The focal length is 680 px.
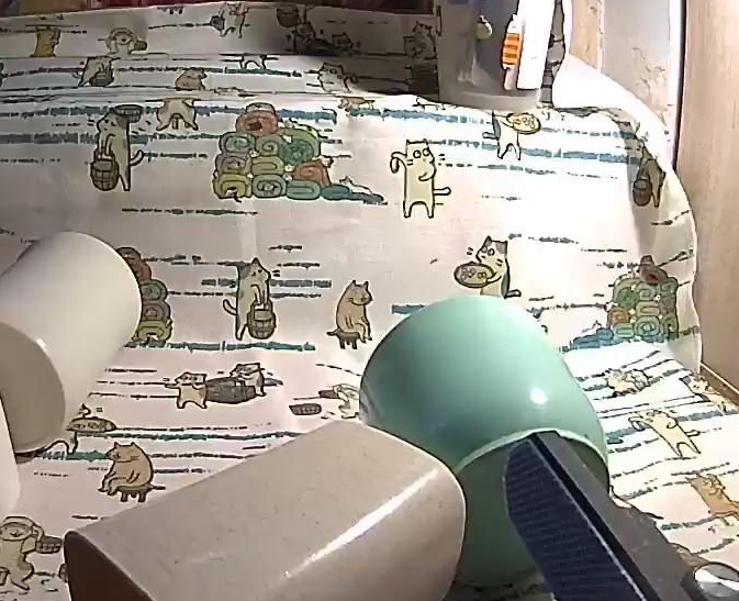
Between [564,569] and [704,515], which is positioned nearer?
[564,569]

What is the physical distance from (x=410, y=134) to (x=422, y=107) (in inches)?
0.87

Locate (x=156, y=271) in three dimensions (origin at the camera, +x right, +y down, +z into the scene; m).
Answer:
(-0.135, -0.017, 0.413)

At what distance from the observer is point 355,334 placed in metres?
0.441

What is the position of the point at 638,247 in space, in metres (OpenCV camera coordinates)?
(0.210, -0.036, 0.492)

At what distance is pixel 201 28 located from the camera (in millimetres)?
521

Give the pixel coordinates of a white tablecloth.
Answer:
(227, 180)

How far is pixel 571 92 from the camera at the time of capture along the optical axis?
47.6 centimetres

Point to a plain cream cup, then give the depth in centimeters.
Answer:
(64, 338), 28.0 centimeters

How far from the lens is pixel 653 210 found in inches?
18.80

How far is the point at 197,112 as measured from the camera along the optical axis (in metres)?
0.400

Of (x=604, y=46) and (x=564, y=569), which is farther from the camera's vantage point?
(x=604, y=46)

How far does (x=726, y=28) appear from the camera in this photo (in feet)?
1.301

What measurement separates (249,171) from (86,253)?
0.403 feet

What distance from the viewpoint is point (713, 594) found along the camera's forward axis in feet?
0.234

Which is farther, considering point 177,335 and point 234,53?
point 234,53

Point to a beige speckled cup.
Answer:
(271, 597)

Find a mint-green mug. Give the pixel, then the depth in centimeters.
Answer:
(468, 377), 24.2 centimeters

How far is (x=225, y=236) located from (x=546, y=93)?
248mm

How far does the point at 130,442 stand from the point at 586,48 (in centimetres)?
48.6

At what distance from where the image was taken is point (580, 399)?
0.780 ft
